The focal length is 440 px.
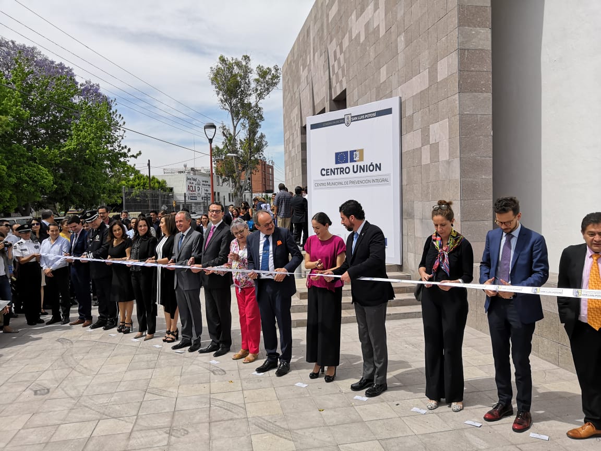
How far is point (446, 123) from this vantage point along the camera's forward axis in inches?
285

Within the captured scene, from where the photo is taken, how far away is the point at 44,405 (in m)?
4.55

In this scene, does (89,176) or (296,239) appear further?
(89,176)

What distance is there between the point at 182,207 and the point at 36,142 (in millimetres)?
10687

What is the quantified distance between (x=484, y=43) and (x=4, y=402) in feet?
25.9

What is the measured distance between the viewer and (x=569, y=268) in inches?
141

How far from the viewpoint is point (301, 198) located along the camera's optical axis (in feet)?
41.2

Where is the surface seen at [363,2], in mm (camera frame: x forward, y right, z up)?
(10430, 1493, 5242)

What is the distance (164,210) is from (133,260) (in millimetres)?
8787

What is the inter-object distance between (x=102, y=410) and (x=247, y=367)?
1714 mm

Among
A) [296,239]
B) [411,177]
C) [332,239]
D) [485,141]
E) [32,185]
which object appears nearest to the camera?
[332,239]

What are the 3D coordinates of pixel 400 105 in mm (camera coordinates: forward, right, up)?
(8688, 1971, 2360)

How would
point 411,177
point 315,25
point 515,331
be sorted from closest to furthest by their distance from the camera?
1. point 515,331
2. point 411,177
3. point 315,25

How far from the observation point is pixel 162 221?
22.3 ft

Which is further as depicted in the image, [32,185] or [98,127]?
[98,127]

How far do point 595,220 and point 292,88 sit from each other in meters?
20.1

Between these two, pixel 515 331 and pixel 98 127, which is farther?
pixel 98 127

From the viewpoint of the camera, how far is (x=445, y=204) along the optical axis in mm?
4180

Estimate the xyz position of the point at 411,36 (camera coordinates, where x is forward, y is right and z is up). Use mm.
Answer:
(8219, 2068, 3501)

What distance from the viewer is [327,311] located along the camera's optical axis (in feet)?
16.1

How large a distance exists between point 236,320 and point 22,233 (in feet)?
13.7

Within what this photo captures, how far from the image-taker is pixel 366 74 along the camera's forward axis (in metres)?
10.5

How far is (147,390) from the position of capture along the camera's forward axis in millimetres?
4832
